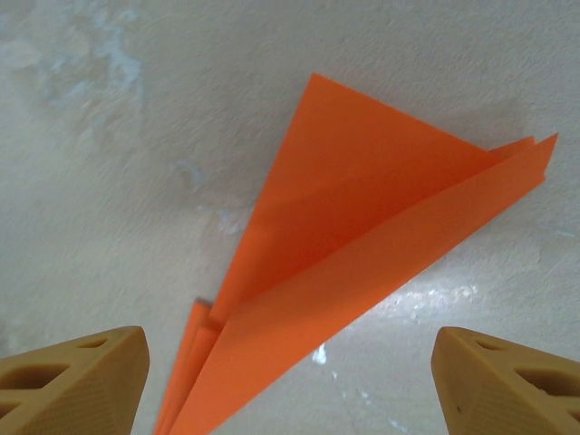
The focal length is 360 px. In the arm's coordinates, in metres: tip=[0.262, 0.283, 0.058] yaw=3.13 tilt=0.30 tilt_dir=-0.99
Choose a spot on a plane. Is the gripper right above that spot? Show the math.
Plane: at (362, 255)
Where the gripper would land: (305, 297)
Gap right in the picture ≈ 0.019 m
Gap up in the picture ≈ 0.015 m
Picture right, in the arm's axes = (cos(yaw), sin(yaw)) = (cos(3.13), sin(3.13)) = (-1.000, 0.012)
Picture up, in the arm's axes = (-sin(yaw), cos(yaw)) = (-0.012, -1.000)
Move = gap right × picture right + gap up × picture up = 0.019 × (-1.000, 0.012) + 0.015 × (-0.012, -1.000) = (-0.019, -0.015) m
New position = tip + move = (0.262, 0.283) + (-0.019, -0.015) = (0.243, 0.268) m
Distance to move = √((-0.019)² + (-0.015)²) = 0.024 m
Lined up (within 0.02 m)? 0.024 ≥ 0.02, so no
